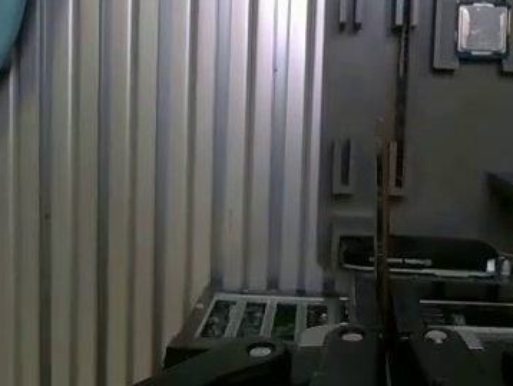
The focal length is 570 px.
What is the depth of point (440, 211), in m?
0.392
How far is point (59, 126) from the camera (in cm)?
38.5
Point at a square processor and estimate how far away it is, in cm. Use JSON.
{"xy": [480, 20], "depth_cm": 37.1}
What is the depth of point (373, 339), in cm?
11.5
